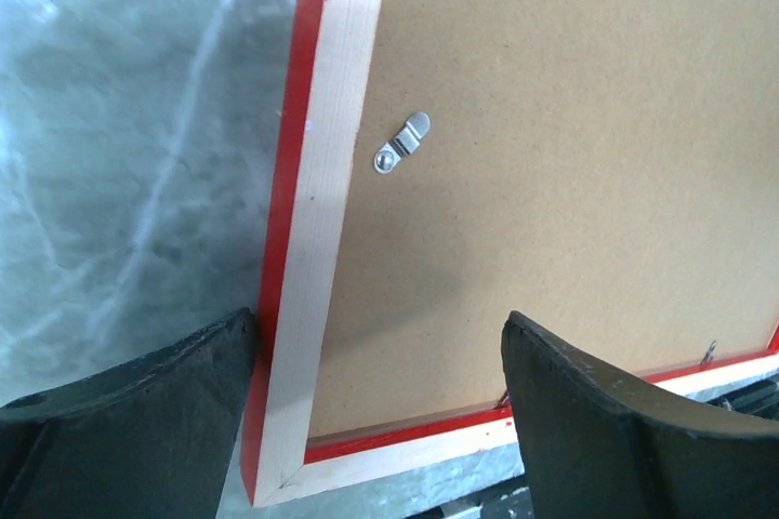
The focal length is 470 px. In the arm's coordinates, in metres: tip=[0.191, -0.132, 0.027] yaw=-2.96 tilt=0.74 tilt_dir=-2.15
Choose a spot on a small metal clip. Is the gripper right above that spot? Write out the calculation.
Small metal clip: pixel (404, 143)
Going straight down, the gripper lands at: (351, 294)
Offset right in the image ≈ 0.019 m
Offset up in the image ≈ 0.051 m
Image right, in the arm's axes = (cos(yaw), sin(yaw)) = (cos(-2.96), sin(-2.96)) = (-0.984, -0.181)
Image up, in the arm's axes = (-sin(yaw), cos(yaw)) = (0.181, -0.984)
Move = offset right × image right + offset up × image up = 0.019 × (-0.984, -0.181) + 0.051 × (0.181, -0.984) = (-0.009, -0.054) m
Target = tip + move = (0.191, -0.132) + (-0.009, -0.054) = (0.182, -0.186) m
Distance to move = √((-0.009)² + (-0.054)²) = 0.055 m
Lined up (within 0.02 m)? 0.055 ≥ 0.02, so no
